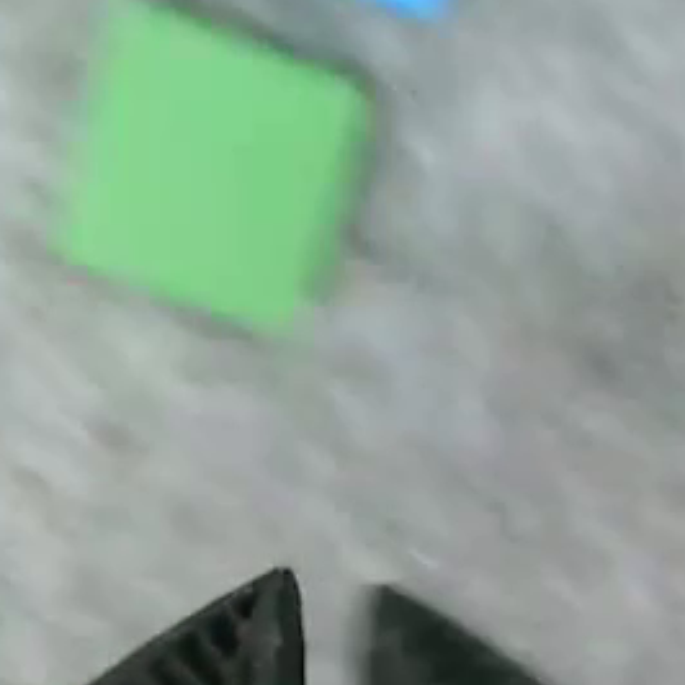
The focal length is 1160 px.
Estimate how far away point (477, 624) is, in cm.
19.1
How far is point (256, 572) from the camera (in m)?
0.186
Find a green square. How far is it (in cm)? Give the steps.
Location: (217, 145)
Edge pixels: (83, 125), (344, 212)
Apparent span = sqrt((344 - 83)**2 + (212 - 125)**2) = 275 px
Physical span ~ 3.7 cm
Depth = focal length * physical span / apparent span = 1160 * 3.7 / 275 = 15.6 cm
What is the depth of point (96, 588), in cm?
18.5
